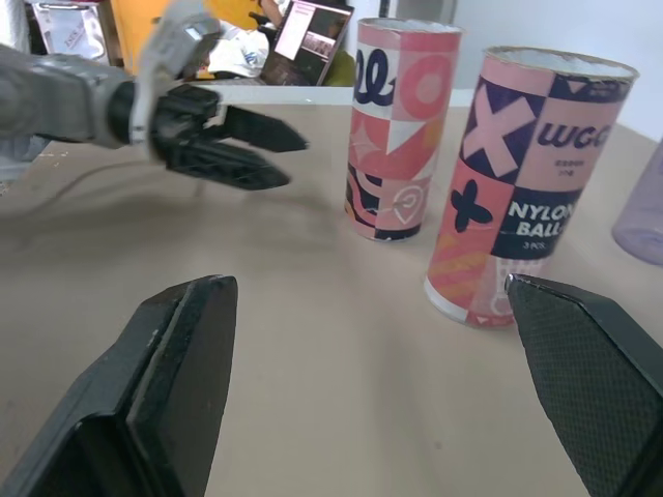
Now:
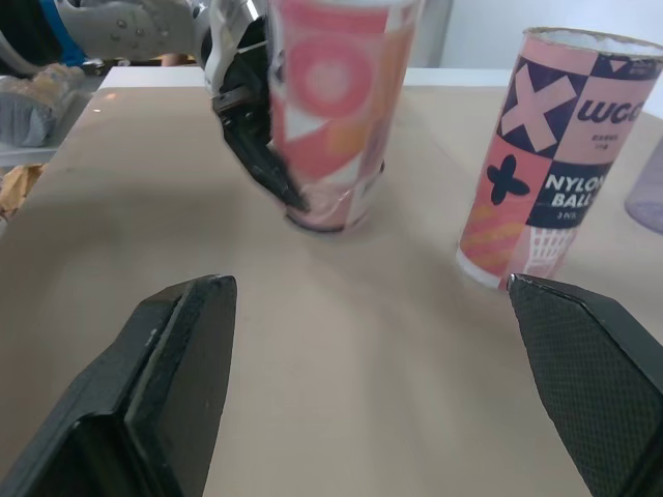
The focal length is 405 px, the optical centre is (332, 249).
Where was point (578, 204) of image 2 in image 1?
[546, 234]
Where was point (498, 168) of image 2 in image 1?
[461, 193]
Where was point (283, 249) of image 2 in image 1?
[240, 274]
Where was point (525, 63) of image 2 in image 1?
[484, 83]
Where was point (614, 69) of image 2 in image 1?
[573, 91]
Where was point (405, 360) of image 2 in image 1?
[351, 402]
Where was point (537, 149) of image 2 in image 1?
[497, 174]
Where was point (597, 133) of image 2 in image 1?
[560, 158]
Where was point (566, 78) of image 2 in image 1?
[523, 99]
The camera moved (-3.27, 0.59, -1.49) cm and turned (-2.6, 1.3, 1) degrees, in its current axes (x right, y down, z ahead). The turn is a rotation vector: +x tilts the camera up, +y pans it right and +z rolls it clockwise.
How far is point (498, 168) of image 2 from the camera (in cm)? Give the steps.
Same point in image 1: (461, 193)
Lens distortion: small
With the camera's turn undone = (461, 193) rotated by (2.6, -1.3, -1) degrees = (451, 172)
Shift in x = 451 - 498 = -47 px
Pixels from centre = 451 - 332 = 119 px
Depth = (focal length * move right - pixels from centre * move ahead) / shift = (405 * (-3.27) - 119 * (-1.49)) / (-47) = (-1324.35 - (-177.31)) / (-47) = -1147.04 / (-47) = 24.4 cm
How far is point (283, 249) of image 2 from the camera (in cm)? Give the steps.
Same point in image 1: (240, 274)
Lens distortion: small
With the camera's turn undone = (240, 274) rotated by (2.6, -1.3, -1) degrees = (231, 257)
Shift in x = 231 - 283 = -52 px
Pixels from centre = 231 - 332 = -101 px
Depth = (focal length * move right - pixels from centre * move ahead) / shift = (405 * (-3.27) - (-101) * (-1.49)) / (-52) = (-1324.35 - 150.49) / (-52) = -1474.84 / (-52) = 28.4 cm
